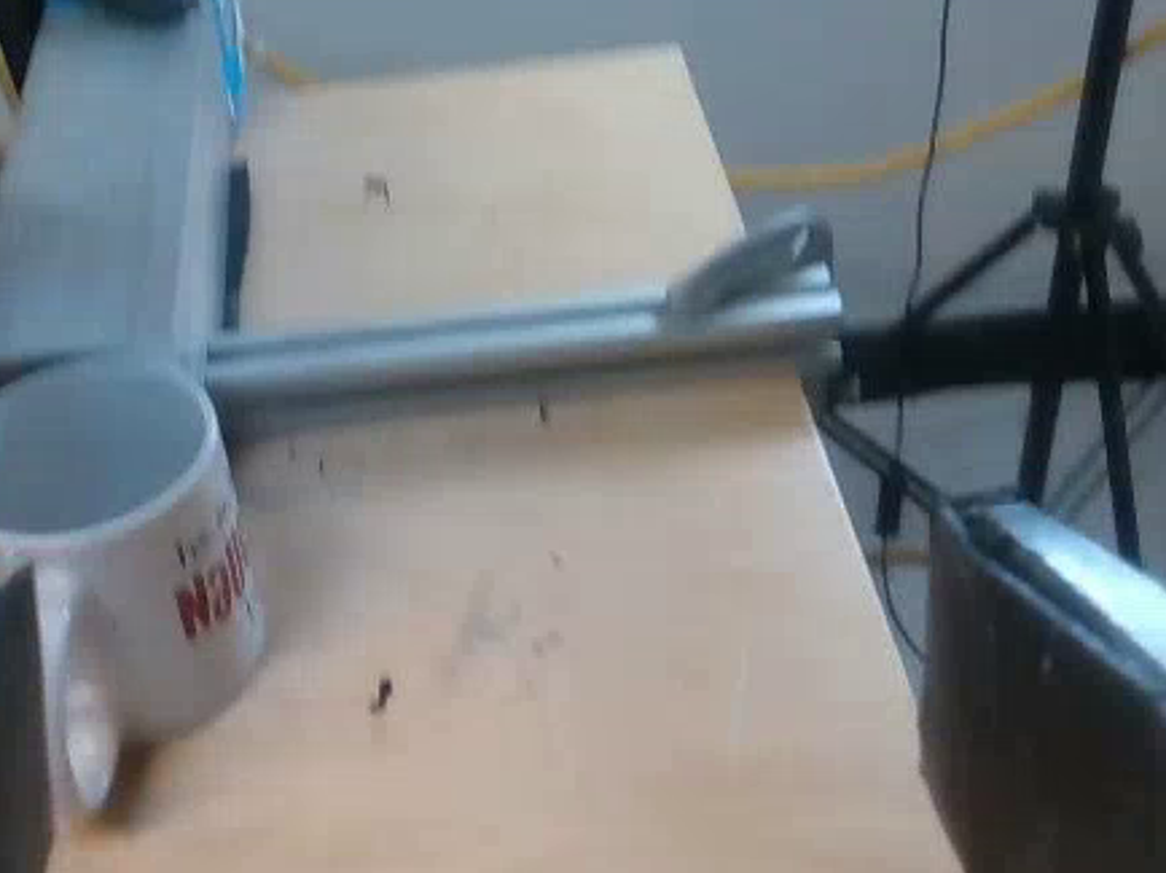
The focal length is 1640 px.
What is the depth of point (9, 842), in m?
0.104
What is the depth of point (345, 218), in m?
0.738
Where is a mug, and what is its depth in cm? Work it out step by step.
Location: (87, 471)
Endpoints: (48, 370), (178, 731)
Size in the image = sqrt((178 - 48)^2 + (731 - 370)^2) = 384 px
Real size ≈ 11.9 cm
Distance from the camera = focal length * real size / size in the image = 1640 * 11.9 / 384 = 50.8 cm
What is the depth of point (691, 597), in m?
0.535
